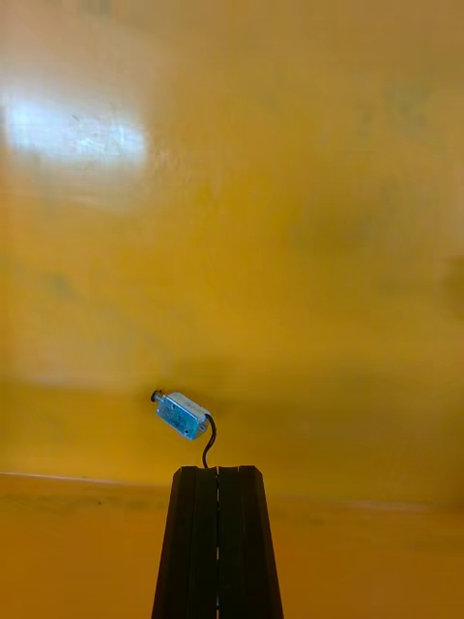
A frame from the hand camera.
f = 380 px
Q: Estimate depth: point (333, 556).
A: It's roughly 171mm from the lens.
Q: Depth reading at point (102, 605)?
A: That's 140mm.
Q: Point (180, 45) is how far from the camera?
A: The depth is 131mm.
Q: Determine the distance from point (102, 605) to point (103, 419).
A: About 70mm.
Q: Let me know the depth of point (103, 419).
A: It's 176mm away.
